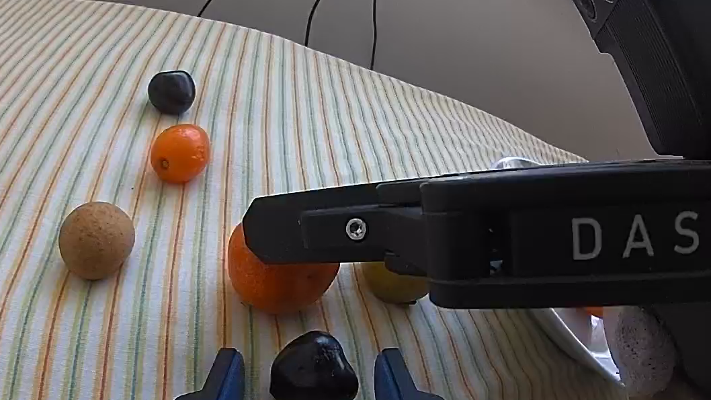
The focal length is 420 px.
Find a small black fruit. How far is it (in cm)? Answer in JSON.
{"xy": [312, 378], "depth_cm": 11.3}
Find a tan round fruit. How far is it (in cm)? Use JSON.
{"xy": [95, 241], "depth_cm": 11.6}
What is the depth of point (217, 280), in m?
0.144
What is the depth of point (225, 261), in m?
0.152
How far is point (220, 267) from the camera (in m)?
0.149
